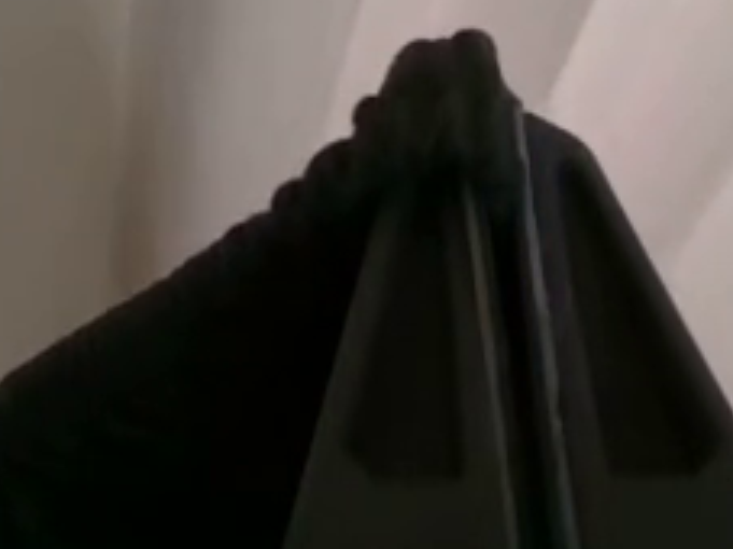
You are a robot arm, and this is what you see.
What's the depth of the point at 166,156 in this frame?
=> 720 mm
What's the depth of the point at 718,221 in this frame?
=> 857 mm
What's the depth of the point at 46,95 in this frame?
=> 645 mm
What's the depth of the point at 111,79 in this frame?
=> 644 mm
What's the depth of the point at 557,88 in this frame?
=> 695 mm
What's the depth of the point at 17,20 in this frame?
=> 592 mm
